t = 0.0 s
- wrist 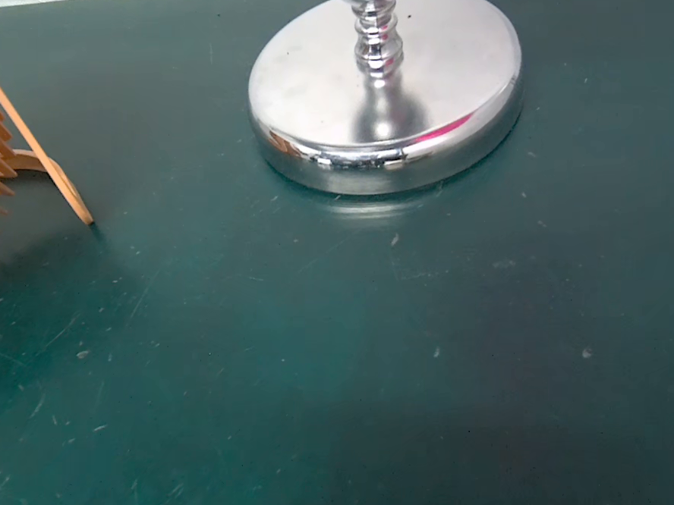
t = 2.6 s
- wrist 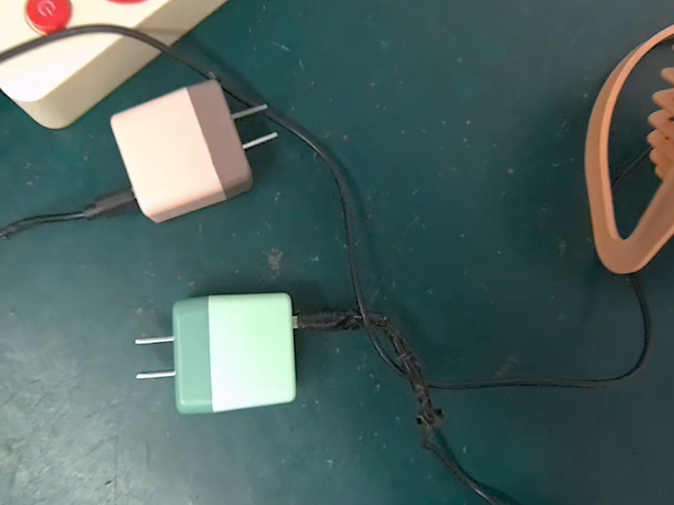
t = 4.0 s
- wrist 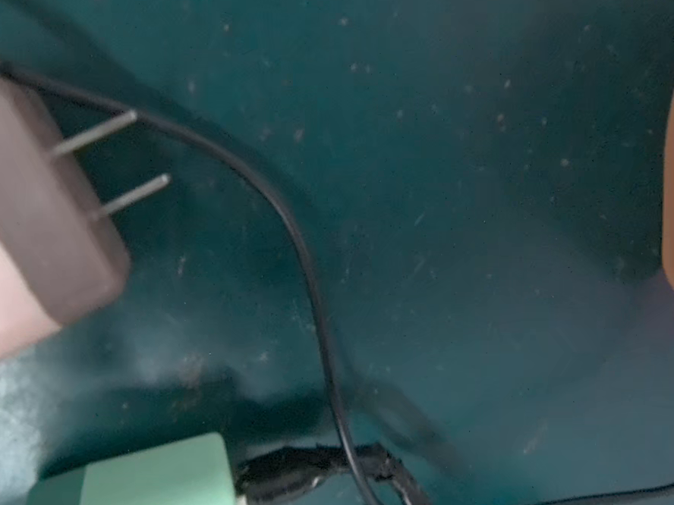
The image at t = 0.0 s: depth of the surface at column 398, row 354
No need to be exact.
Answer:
The depth is 199 millimeters.
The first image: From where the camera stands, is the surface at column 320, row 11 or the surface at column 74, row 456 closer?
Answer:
The closer one is the surface at column 74, row 456.
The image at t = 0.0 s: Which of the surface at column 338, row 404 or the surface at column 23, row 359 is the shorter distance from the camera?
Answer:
Pretty sure it's the surface at column 338, row 404.
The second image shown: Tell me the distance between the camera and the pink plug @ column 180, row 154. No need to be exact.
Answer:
Somewhere near 195 millimeters.
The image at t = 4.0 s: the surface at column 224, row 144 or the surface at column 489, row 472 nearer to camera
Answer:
The surface at column 224, row 144 is closest.
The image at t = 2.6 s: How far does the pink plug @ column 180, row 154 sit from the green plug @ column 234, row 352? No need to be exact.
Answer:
About 74 millimeters.
